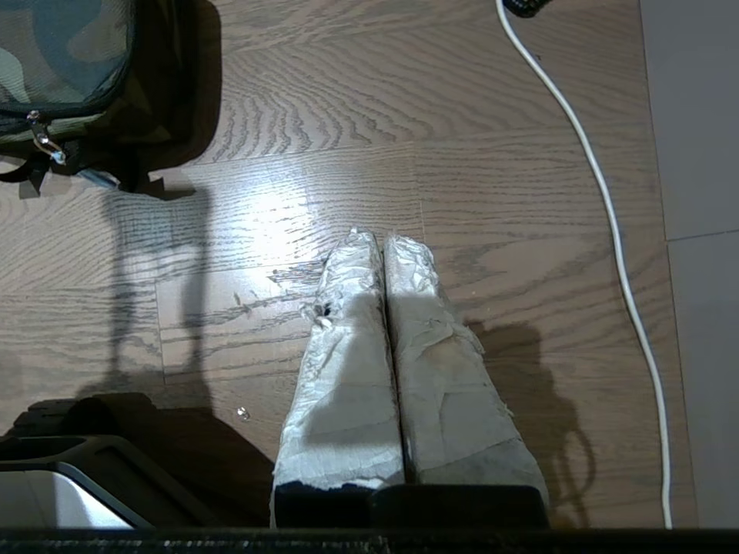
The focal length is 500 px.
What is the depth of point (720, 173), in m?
0.468
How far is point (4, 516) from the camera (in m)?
0.346
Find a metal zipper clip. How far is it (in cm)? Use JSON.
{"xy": [45, 145], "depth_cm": 46.9}
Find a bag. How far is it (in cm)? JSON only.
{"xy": [42, 81], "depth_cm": 44.0}
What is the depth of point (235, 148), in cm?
59.7
